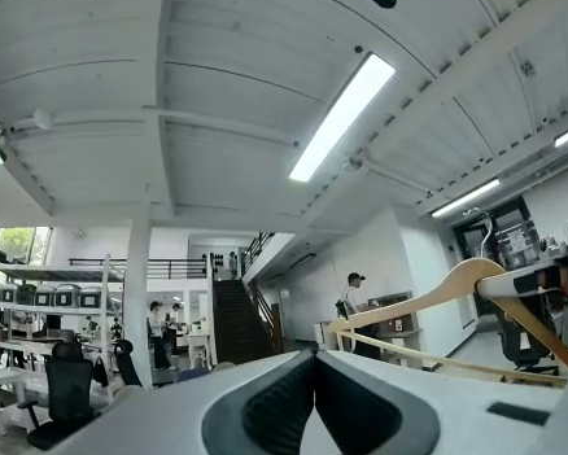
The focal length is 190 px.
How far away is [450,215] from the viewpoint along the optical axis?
3.58 m

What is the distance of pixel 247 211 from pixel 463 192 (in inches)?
136.32

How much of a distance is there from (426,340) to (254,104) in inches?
137.70

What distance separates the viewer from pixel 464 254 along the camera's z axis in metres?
3.51

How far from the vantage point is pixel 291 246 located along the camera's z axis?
3.85 metres

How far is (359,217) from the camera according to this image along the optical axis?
3470mm

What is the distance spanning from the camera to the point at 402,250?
8.857 ft

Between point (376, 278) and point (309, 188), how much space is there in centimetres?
192.8

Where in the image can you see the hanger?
(462,280)

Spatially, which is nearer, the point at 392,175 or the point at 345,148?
the point at 345,148

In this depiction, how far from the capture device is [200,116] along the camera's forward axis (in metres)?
1.30

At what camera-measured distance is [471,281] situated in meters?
0.18

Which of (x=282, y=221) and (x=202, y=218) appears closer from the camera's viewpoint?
(x=202, y=218)

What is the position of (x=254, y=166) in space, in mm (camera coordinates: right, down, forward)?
(-324, -673, 2160)

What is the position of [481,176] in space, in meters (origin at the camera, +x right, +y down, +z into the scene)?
(2.970, -0.914, 2.141)

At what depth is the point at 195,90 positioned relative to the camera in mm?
1315

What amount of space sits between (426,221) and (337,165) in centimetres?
245.2

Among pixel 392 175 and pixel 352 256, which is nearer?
pixel 392 175
